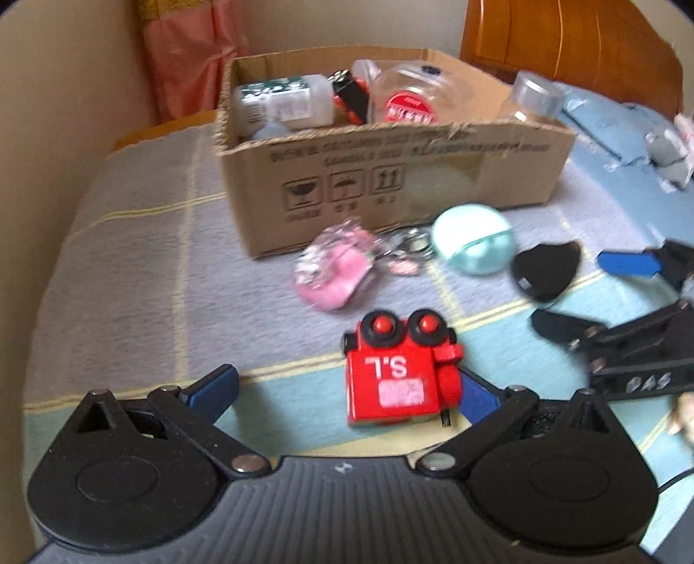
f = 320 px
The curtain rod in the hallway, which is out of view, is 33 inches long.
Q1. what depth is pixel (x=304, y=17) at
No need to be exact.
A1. 689 mm.

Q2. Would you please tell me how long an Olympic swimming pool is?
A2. 50 metres

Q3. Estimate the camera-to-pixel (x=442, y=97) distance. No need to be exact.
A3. 190 mm.

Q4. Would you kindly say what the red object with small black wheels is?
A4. A red toy vehicle

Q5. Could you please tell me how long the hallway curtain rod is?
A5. 33 inches

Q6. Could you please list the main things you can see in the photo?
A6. I can see a cardboard box holding some bottles and containers, a red toy vehicle, a pink wrapped item, a pale green round item, a black item and black gripper parts on a checked cloth.

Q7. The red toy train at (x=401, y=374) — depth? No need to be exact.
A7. 127 mm.

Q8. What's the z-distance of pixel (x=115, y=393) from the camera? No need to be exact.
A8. 136 mm.

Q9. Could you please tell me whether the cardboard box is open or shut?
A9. The cardboard box is open at the top.

